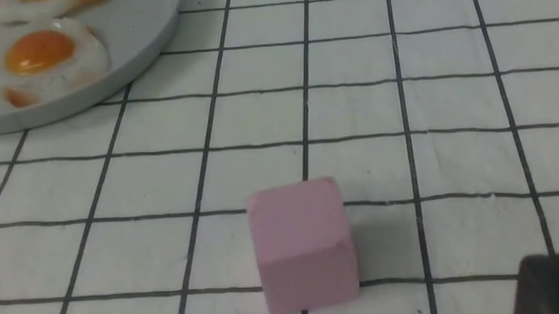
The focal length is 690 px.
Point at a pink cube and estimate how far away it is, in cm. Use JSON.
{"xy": [303, 246], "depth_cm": 24.1}
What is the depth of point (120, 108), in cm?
36.1
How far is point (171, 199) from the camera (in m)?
0.311
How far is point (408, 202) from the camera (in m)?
0.294
